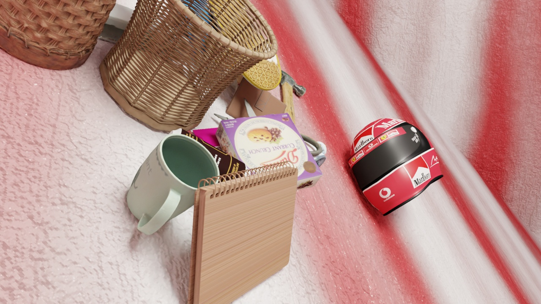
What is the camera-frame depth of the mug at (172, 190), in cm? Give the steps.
Edge pixels: (206, 149), (137, 228)
True size across the line of sight ≈ 12.8 cm
Size in pixels = √((206 − 137)² + (228 − 149)²) = 105 px
Focal length ≈ 390 px
Distance from the camera = focal length × true size ÷ size in pixels = 390 × 12.8 ÷ 105 = 47.5 cm
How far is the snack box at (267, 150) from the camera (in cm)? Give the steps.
Edge pixels: (216, 131), (321, 171)
True size across the line of sight ≈ 19.7 cm
Size in pixels = √((321 − 216)² + (171 − 131)²) = 112 px
Distance from the camera = focal length × true size ÷ size in pixels = 390 × 19.7 ÷ 112 = 68.6 cm
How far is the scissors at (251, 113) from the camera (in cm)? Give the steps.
Edge pixels: (214, 113), (319, 155)
True size across the line of sight ≈ 21.3 cm
Size in pixels = √((319 − 214)² + (155 − 113)²) = 113 px
Distance from the camera = focal length × true size ÷ size in pixels = 390 × 21.3 ÷ 113 = 73.5 cm
